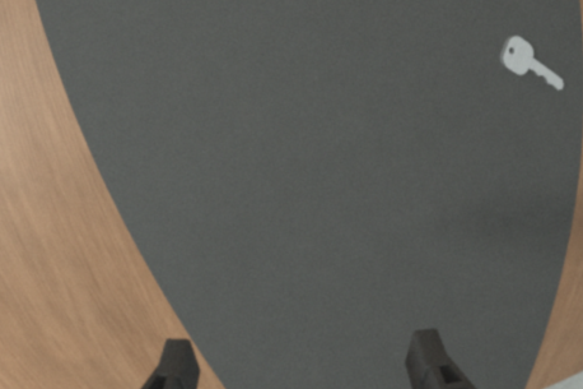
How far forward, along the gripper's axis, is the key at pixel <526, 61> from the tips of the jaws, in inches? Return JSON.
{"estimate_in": 4.1}
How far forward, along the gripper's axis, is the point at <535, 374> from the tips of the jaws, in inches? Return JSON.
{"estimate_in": 4.5}
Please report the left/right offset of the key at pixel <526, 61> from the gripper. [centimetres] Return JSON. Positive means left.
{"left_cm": -12.7}
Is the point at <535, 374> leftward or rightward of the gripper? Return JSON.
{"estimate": "right"}
